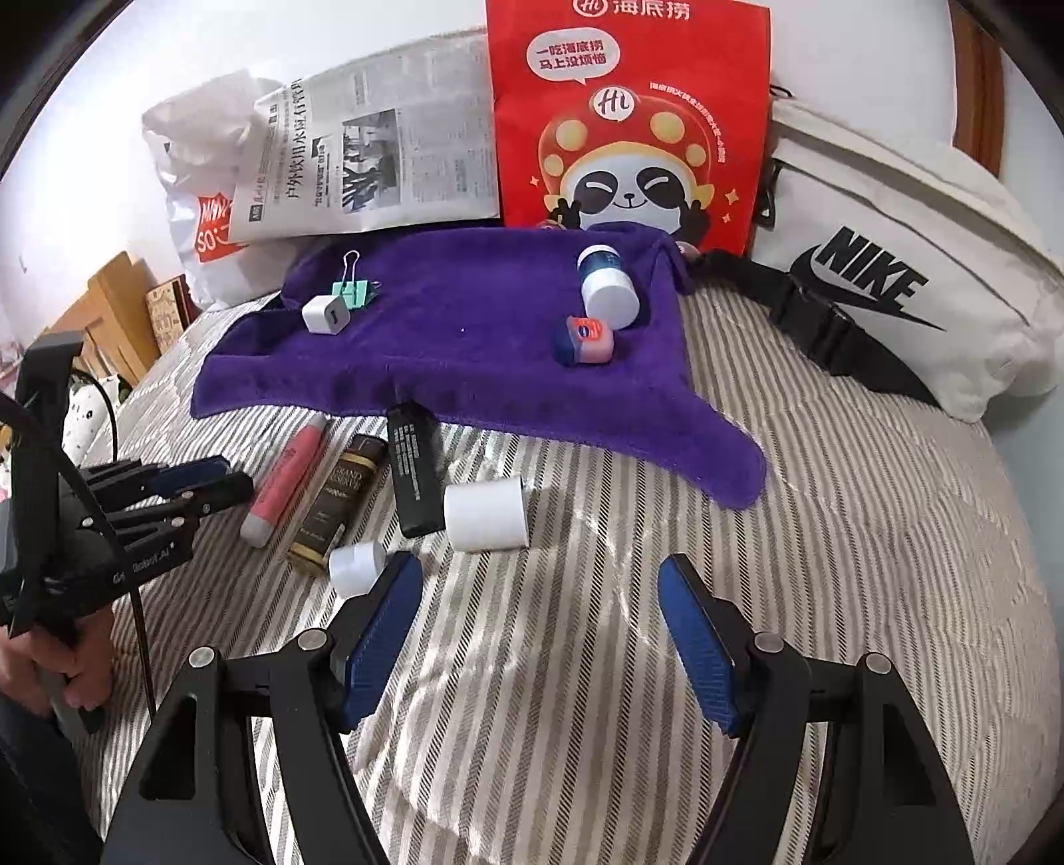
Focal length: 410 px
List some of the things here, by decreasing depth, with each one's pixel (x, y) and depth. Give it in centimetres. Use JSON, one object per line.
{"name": "green binder clip", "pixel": [356, 295], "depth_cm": 30.8}
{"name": "purple cloth", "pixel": [463, 322], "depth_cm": 28.2}
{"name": "white charger", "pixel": [326, 314], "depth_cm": 27.3}
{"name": "white cylinder", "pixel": [609, 295], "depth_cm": 24.7}
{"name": "pink tube", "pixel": [274, 494], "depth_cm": 18.3}
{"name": "black tube", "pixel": [417, 489], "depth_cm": 18.1}
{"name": "brown gold tube", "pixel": [332, 511], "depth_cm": 17.6}
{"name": "white cylinder", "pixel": [479, 516], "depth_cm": 15.5}
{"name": "white cylinder", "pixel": [354, 570], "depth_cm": 14.5}

